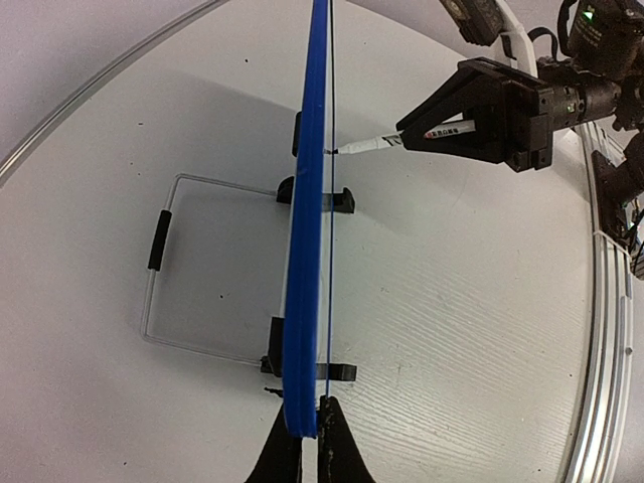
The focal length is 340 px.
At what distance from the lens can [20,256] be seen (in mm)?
251

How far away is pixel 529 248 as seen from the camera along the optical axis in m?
0.363

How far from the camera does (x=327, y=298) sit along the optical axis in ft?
0.964

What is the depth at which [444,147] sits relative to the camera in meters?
0.234

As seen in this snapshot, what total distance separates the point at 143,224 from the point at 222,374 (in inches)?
6.04

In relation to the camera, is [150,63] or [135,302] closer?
[135,302]

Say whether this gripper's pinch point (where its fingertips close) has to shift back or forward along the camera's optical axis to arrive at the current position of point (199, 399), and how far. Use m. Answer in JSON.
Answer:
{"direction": "forward", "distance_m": 0.143}

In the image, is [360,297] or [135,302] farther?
[360,297]

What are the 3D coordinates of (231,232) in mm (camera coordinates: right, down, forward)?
(-74, -2, 305)

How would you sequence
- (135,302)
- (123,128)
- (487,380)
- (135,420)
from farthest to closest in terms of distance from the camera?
1. (123,128)
2. (487,380)
3. (135,302)
4. (135,420)

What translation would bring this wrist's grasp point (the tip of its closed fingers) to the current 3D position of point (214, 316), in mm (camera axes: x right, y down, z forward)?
(-82, 15, 176)

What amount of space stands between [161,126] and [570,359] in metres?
0.543

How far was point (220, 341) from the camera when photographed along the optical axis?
261 millimetres

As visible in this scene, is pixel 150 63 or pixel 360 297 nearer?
pixel 360 297

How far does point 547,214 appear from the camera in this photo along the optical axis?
396mm

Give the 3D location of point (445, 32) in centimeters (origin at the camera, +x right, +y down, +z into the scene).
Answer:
(25.5, -39.1, 55.0)

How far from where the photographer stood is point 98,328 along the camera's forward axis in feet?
0.797

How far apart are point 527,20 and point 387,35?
277 mm

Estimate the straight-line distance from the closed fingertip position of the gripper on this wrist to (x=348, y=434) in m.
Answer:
0.023

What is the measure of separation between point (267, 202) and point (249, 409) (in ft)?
0.612

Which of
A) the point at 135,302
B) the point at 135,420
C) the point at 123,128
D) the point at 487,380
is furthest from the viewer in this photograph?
the point at 123,128

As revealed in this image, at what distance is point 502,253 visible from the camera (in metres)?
0.351

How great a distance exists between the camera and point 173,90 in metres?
0.374

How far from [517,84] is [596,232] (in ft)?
1.237

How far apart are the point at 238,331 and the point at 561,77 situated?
1.084 feet

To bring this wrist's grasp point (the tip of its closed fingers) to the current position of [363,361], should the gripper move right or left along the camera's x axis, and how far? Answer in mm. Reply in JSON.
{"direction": "right", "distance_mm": 42}

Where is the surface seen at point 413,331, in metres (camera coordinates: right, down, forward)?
(0.090, 0.087, 0.293)
